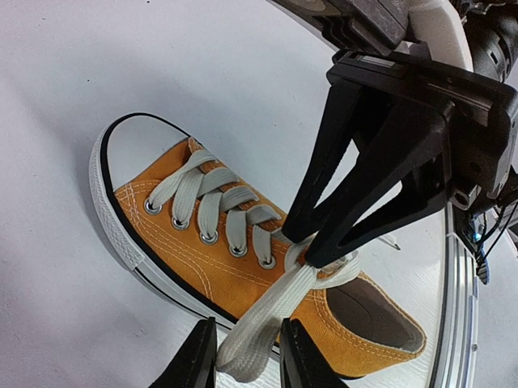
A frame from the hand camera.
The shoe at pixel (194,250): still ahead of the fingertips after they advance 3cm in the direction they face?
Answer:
yep
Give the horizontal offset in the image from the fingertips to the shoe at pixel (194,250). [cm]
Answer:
left by 3.1cm
